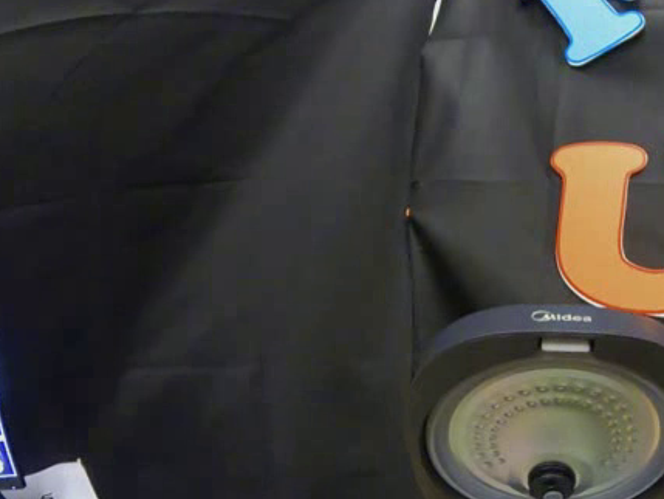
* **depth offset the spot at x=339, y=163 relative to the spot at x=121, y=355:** 11.9 cm
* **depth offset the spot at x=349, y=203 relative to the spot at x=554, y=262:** 19.0 cm
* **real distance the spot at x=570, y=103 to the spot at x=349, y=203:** 43.1 cm
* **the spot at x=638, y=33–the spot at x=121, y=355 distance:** 102.9 cm
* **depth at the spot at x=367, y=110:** 92.1 cm
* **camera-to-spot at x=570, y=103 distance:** 74.1 cm
